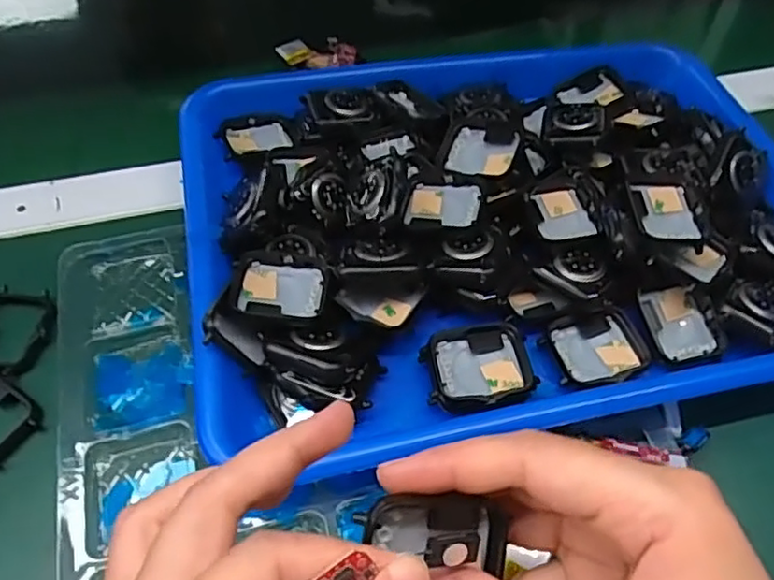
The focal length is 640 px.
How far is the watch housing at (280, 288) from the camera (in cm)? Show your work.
Opposite edges: (229, 289), (329, 289)
Physical size ≈ 4.5 cm
Apparent size = 329 - 229 = 100 px
Depth = focal length × physical size / apparent size = 640 × 4.5 / 100 = 28.8 cm
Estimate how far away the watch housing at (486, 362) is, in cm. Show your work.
Opposite edges: (432, 399), (537, 377)
Physical size ≈ 4.8 cm
Apparent size = √((537 - 432)² + (399 - 377)²) = 107 px
Depth = focal length × physical size / apparent size = 640 × 4.8 / 107 = 28.7 cm
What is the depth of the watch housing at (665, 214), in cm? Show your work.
Opposite edges: (628, 183), (701, 239)
Physical size ≈ 4.5 cm
Apparent size = √((701 - 628)² + (239 - 183)²) = 92 px
Depth = focal length × physical size / apparent size = 640 × 4.5 / 92 = 31.3 cm
